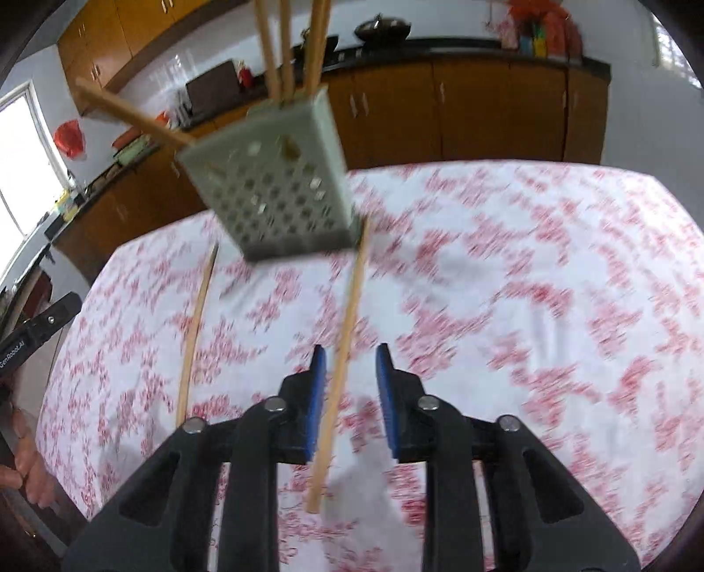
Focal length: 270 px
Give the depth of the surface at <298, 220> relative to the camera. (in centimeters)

Approx. 23.9 cm.

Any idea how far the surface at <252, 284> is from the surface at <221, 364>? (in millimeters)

Approx. 88 mm.

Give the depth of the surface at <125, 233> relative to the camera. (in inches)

Approx. 49.5 in.

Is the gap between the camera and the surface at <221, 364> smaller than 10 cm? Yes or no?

No.

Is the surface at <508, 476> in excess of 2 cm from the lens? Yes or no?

Yes.

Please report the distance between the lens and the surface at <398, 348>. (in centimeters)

Approx. 18.1 cm.

